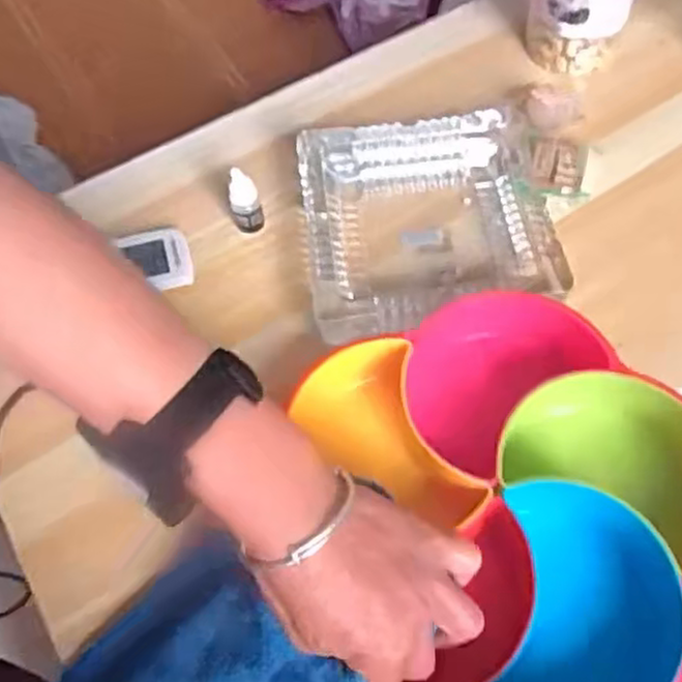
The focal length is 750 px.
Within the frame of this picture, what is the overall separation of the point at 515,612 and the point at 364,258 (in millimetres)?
267

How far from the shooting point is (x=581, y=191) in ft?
1.892

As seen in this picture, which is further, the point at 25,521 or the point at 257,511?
the point at 25,521

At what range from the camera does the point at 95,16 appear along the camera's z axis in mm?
1400

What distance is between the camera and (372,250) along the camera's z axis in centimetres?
56.9

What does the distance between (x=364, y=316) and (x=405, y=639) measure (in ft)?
0.720

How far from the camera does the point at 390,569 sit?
1.163 ft

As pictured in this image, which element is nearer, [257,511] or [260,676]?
[257,511]

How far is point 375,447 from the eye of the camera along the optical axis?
1.656 ft

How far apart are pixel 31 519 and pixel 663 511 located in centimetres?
39.7

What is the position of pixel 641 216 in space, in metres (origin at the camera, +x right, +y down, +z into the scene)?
(0.234, -0.097, 0.570)

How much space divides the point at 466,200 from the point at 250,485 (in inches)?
13.28

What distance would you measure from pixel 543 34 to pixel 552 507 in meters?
0.431

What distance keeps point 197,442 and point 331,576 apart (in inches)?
3.39

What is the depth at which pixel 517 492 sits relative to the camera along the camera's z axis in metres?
0.424

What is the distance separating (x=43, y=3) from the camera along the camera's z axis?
55.07 inches

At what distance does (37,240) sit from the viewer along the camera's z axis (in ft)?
0.976

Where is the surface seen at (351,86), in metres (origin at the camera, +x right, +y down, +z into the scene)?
(0.010, -0.229, 0.671)

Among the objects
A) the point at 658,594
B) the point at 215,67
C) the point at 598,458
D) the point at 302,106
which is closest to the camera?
the point at 658,594

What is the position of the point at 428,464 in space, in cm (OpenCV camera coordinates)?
(5.3, 7.3, 45.1)

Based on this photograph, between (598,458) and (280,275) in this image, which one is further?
(280,275)

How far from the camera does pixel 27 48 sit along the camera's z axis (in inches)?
55.18

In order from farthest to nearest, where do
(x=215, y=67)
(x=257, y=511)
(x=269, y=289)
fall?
(x=215, y=67), (x=269, y=289), (x=257, y=511)
